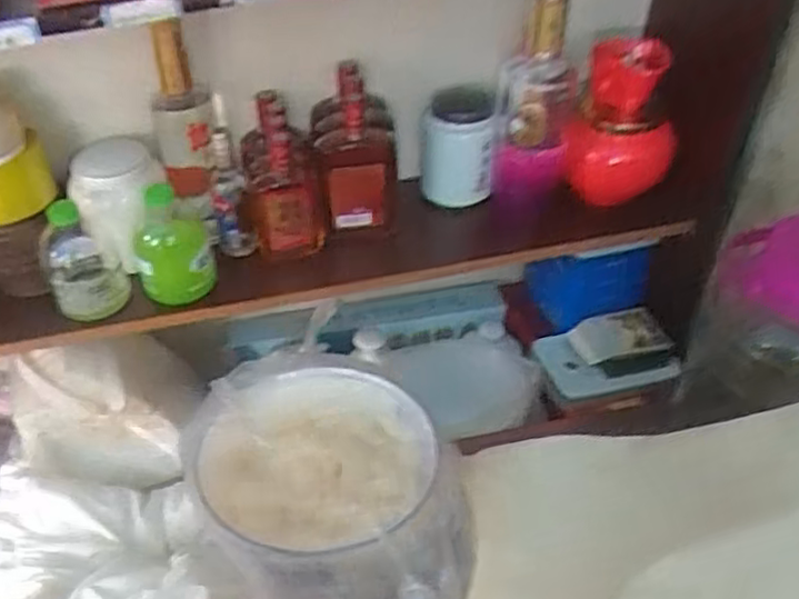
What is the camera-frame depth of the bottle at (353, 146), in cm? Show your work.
Edge pixels: (340, 61), (378, 228)
True size across the line of sight ≈ 19.2 cm
Size in the image = √((378 − 340)² + (228 − 61)²) = 171 px
Focal length ≈ 750 px
Depth = focal length × true size ÷ size in the image = 750 × 19.2 ÷ 171 = 84.2 cm
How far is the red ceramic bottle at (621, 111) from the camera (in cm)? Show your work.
Edge pixels: (620, 36), (620, 204)
True size across the line of sight ≈ 18.8 cm
Size in the image = 204 − 36 = 168 px
Depth = focal length × true size ÷ size in the image = 750 × 18.8 ÷ 168 = 83.9 cm
